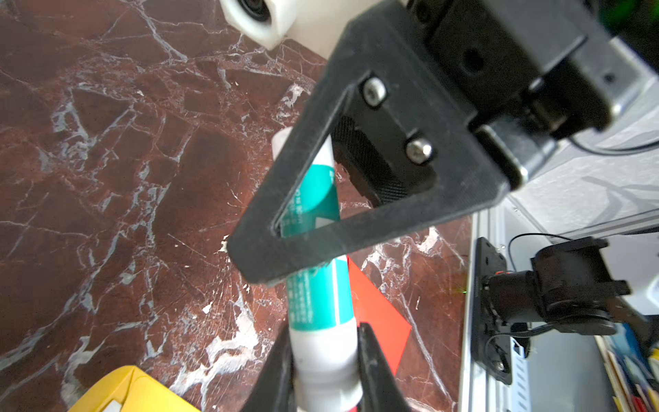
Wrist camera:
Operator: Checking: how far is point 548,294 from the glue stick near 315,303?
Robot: 34.9 cm
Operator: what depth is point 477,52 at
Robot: 6.1 cm
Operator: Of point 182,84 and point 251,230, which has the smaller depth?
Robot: Point 251,230
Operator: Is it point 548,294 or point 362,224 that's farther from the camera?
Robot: Point 548,294
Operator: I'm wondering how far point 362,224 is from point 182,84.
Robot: 28.4 cm
